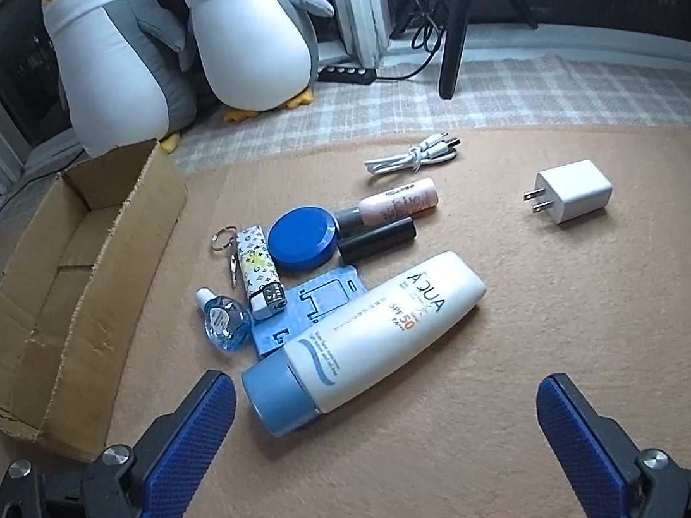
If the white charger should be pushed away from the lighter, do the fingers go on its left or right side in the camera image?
left
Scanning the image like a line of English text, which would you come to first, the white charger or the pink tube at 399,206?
the pink tube
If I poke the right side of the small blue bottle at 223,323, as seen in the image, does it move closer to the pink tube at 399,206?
no
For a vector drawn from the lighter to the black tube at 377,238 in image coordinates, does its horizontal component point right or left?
right
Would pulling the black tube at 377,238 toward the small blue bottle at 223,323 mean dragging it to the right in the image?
no
